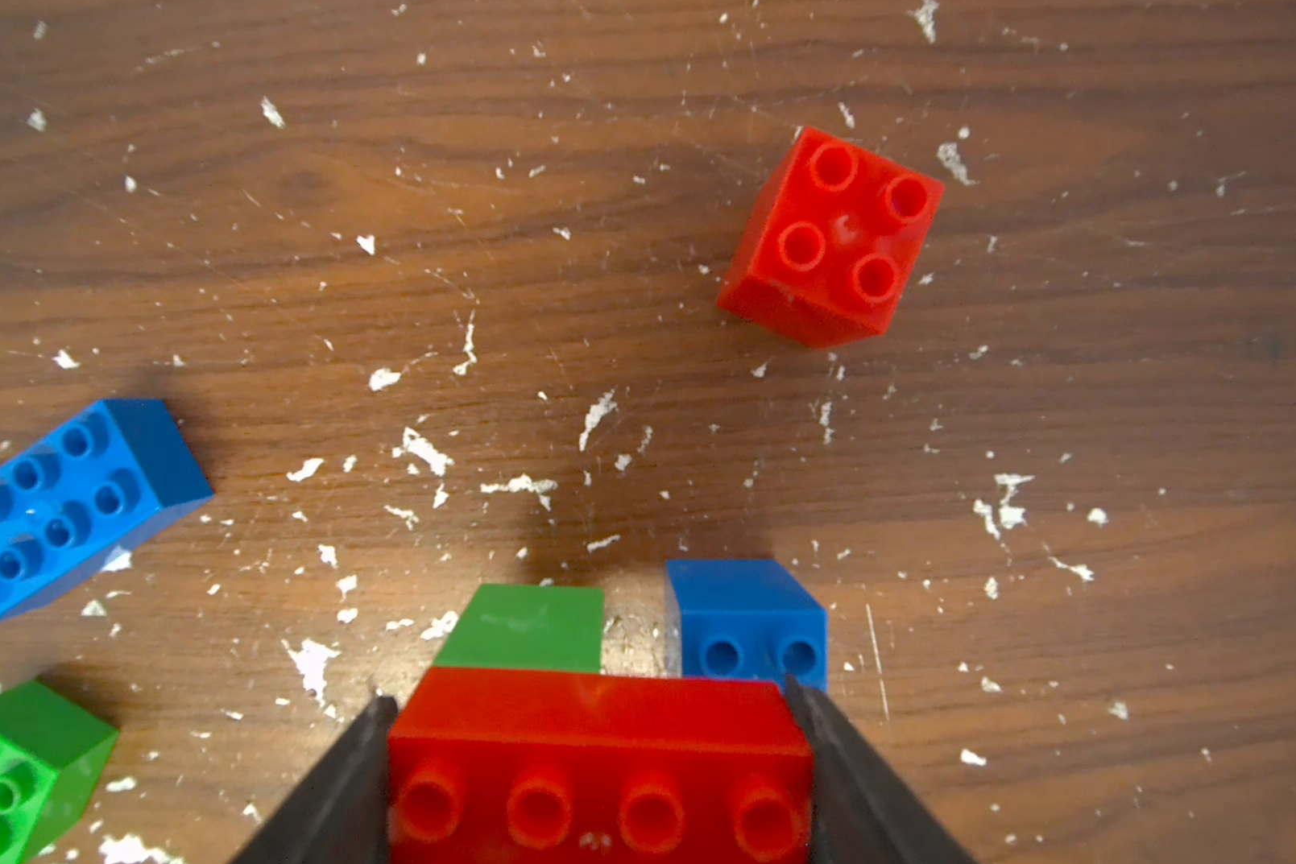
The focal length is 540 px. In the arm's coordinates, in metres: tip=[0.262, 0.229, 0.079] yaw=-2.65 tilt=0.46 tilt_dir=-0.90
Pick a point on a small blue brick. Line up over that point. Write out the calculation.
Small blue brick: at (743, 618)
Spot straight below the gripper: (581, 729)
Error right in the image: about 0.033 m
Error up in the image: about 0.011 m
Image right, in the arm's axes = (cos(yaw), sin(yaw)) = (cos(-2.65), sin(-2.65)) = (-0.882, -0.472)
Image up, in the arm's axes = (-sin(yaw), cos(yaw)) = (0.472, -0.882)
Move = error right * image right + error up * image up = 0.033 * (-0.882, -0.472) + 0.011 * (0.472, -0.882) = (-0.024, -0.025) m
Target = tip + move = (0.262, 0.229) + (-0.024, -0.025) = (0.238, 0.204) m
Distance to move = sqrt((-0.024)^2 + (-0.025)^2) = 0.035 m
Lined up already (within 0.02 m)? 0.035 >= 0.02, so no
